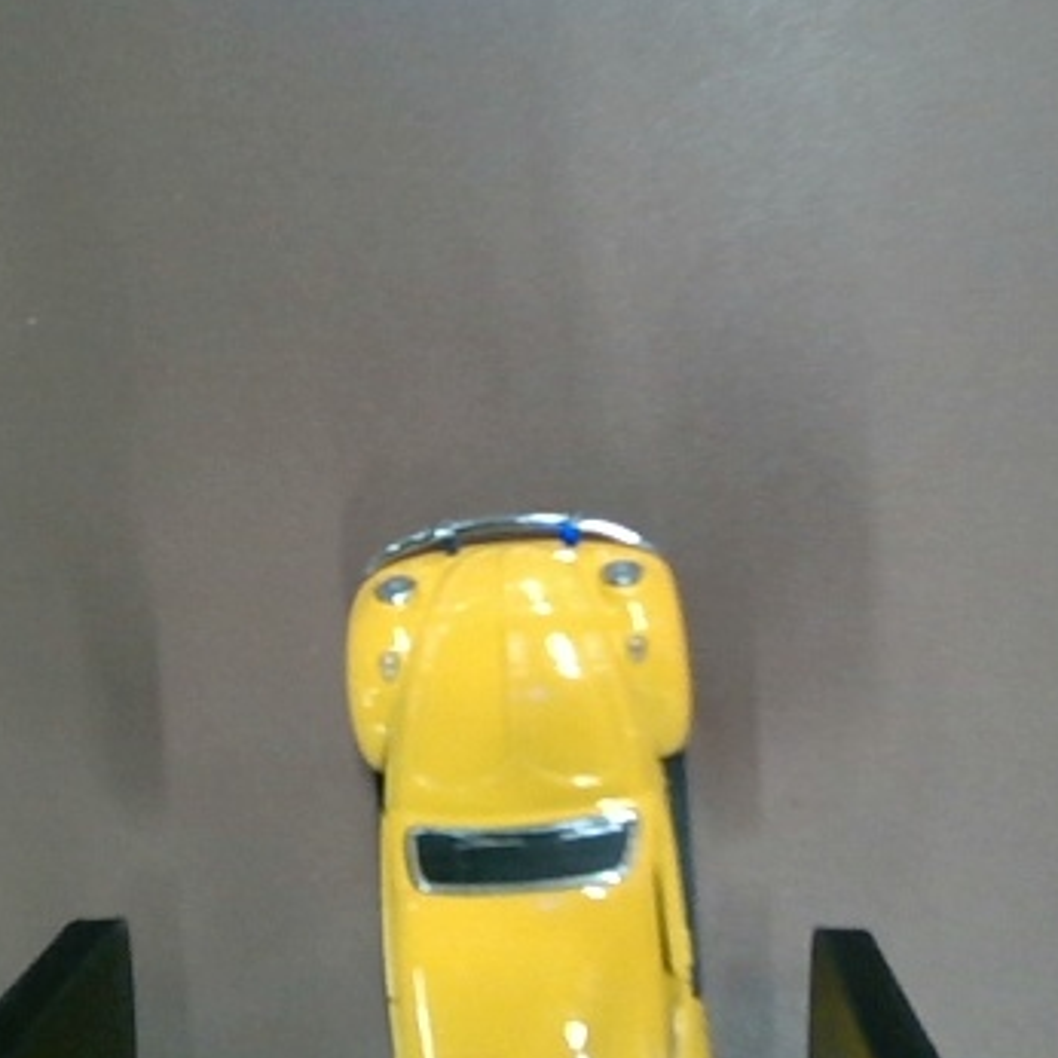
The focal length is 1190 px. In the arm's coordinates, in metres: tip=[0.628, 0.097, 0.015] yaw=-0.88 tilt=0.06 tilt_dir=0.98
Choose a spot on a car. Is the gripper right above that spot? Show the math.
Car: pixel (530, 903)
Going straight down, the gripper lands at: (483, 955)
Gap right in the picture ~ 0.007 m
Gap up in the picture ~ 0.013 m
Picture right, in the arm's axes = (cos(yaw), sin(yaw)) = (cos(-0.88), sin(-0.88)) = (0.637, -0.771)
Picture up, in the arm's axes = (-sin(yaw), cos(yaw)) = (0.771, 0.637)
Move = gap right * picture right + gap up * picture up = 0.007 * (0.637, -0.771) + 0.013 * (0.771, 0.637) = (0.014, 0.003) m
Goal = tip + move = (0.628, 0.097) + (0.014, 0.003) = (0.642, 0.100) m
Length of the move = sqrt(0.014**2 + 0.003**2) = 0.014 m
Lined up (within 0.02 m)? 0.014 < 0.02, so yes
